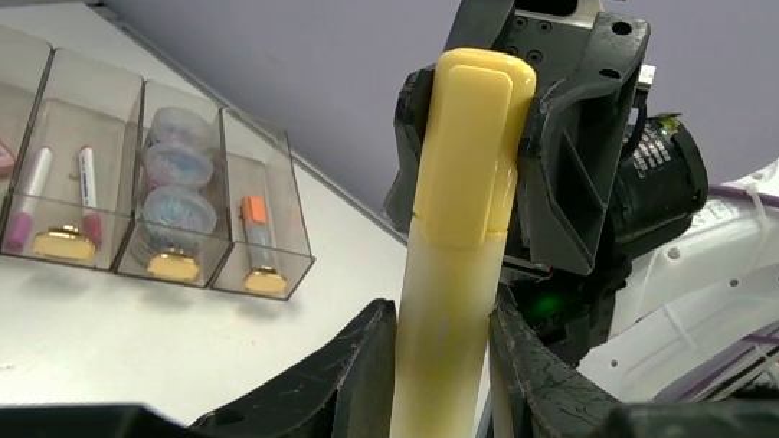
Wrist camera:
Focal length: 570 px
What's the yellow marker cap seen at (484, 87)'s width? 2.2 centimetres.
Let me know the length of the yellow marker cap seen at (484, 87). 4.6 centimetres.
